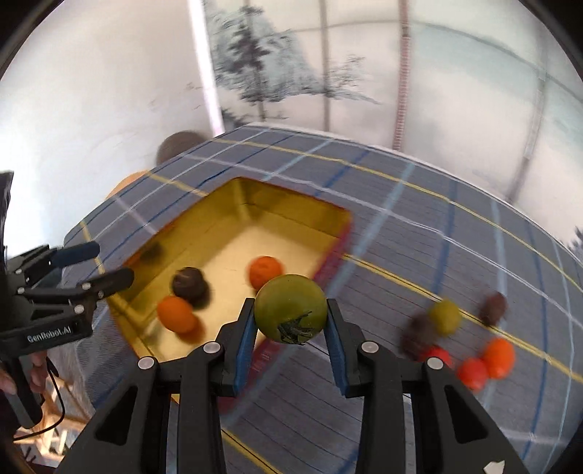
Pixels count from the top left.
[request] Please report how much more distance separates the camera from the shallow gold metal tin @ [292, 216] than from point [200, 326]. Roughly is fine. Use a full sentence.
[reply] Taking point [200, 326] as the reference, the shallow gold metal tin @ [292, 216] is farther away by 88 mm.
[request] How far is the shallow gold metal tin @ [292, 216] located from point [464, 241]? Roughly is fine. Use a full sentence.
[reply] The vector from the shallow gold metal tin @ [292, 216] to point [464, 241] has a length of 251 mm.
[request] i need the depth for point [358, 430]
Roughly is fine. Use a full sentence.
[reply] The distance between the lens and point [358, 430] is 125 mm.
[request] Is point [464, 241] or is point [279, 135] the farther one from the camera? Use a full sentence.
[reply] Given point [464, 241] and point [279, 135], the farther one from the lens is point [279, 135].
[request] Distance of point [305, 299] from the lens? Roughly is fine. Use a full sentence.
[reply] Measured from the camera, point [305, 299] is 100 mm away.
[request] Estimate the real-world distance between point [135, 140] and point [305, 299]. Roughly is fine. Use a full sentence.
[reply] The real-world distance between point [135, 140] and point [305, 299] is approximately 1745 mm.
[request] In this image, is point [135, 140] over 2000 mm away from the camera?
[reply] No
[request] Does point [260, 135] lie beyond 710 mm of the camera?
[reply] No
